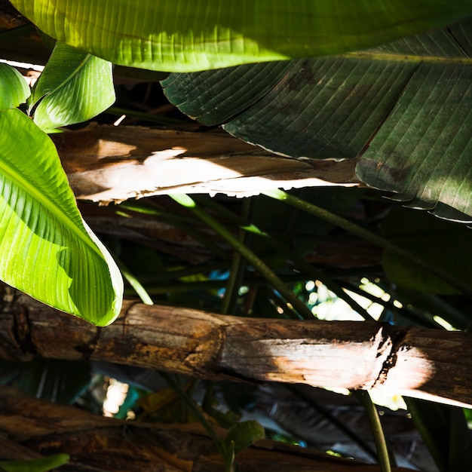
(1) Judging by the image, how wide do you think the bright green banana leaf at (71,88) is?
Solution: 16 centimeters
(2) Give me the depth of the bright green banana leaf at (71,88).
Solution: 179 centimeters
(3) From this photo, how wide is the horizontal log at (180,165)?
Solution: 16 centimeters
